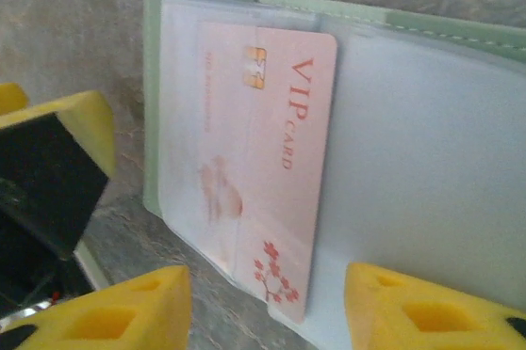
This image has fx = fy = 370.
<question>Determine the lateral and vertical displacement of the end effector required to align it with the open green card holder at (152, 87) in the end effector's frame.</question>
<answer>left 5.3 centimetres, up 2.0 centimetres</answer>
<question>Forward gap along the approach axis between gripper tips and the open green card holder?</question>
<answer>roughly 9.6 centimetres</answer>
<question>how far in front of the tool tip is the pale pink credit card, along the approach</question>
<answer>roughly 3.6 centimetres</answer>
